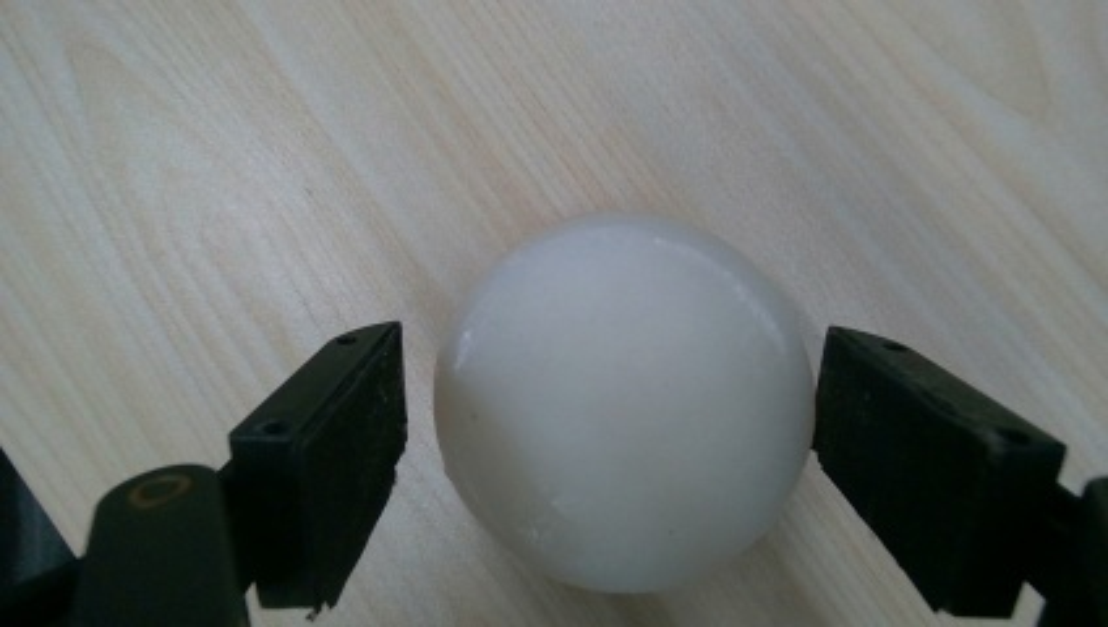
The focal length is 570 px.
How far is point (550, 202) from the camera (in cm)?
12.7
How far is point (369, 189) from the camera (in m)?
0.129
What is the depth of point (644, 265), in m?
0.092
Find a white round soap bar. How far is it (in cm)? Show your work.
Location: (625, 374)
Endpoints: (476, 290), (775, 515)
Apparent size = √((775 − 476)² + (515 − 290)²) = 374 px
Real size ≈ 6.2 cm
Distance from the camera = focal length × real size / apparent size = 570 × 6.2 / 374 = 9.4 cm
